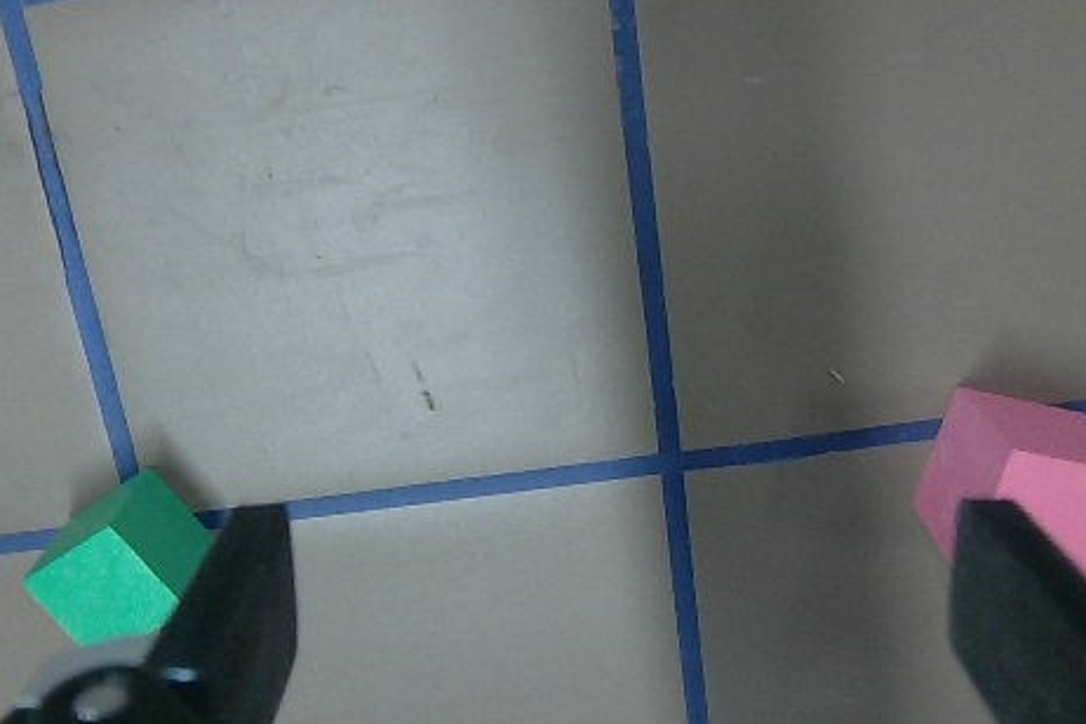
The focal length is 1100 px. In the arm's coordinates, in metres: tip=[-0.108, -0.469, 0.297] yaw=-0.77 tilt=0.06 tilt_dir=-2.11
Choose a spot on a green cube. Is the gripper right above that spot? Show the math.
Green cube: at (114, 574)
Where the gripper would land: (576, 156)
Error right in the image ≈ -0.190 m
Error up in the image ≈ -0.158 m
Image right, in the arm's axes = (cos(yaw), sin(yaw)) = (cos(-0.77), sin(-0.77)) = (0.718, -0.696)
Image up, in the arm's axes = (-sin(yaw), cos(yaw)) = (0.696, 0.718)
Move = error right × image right + error up × image up = -0.190 × (0.718, -0.696) + (-0.158) × (0.696, 0.718) = (-0.246, 0.019) m
Goal = tip + move = (-0.108, -0.469) + (-0.246, 0.019) = (-0.354, -0.450) m
Length of the move = √((-0.246)² + 0.019²) = 0.247 m
Lined up (within 0.02 m)? 0.247 ≥ 0.02, so no
